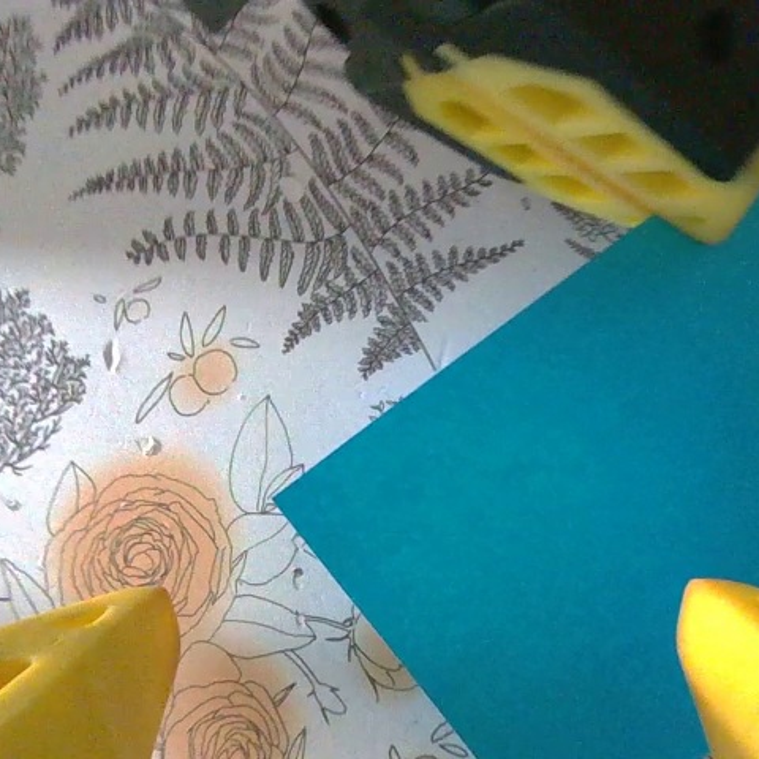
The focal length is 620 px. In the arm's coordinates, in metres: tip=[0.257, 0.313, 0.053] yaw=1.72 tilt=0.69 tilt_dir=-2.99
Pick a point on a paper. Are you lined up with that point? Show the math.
Paper: pixel (671, 475)
Spot straight below the gripper: (429, 612)
Error right in the picture ≈ 0.040 m
Error up in the picture ≈ 0.020 m
Picture right, in the arm's axes = (cos(yaw), sin(yaw)) = (cos(1.72), sin(1.72)) = (-0.149, 0.989)
Picture up, in the arm's axes = (-sin(yaw), cos(yaw)) = (-0.989, -0.149)
Move = error right × picture right + error up × picture up = 0.040 × (-0.149, 0.989) + 0.020 × (-0.989, -0.149) = (-0.026, 0.037) m
New position = tip + move = (0.257, 0.313) + (-0.026, 0.037) = (0.231, 0.350) m
Length of the move = √((-0.026)² + 0.037²) = 0.045 m
Lined up (within 0.02 m)? 0.045 ≥ 0.02, so no
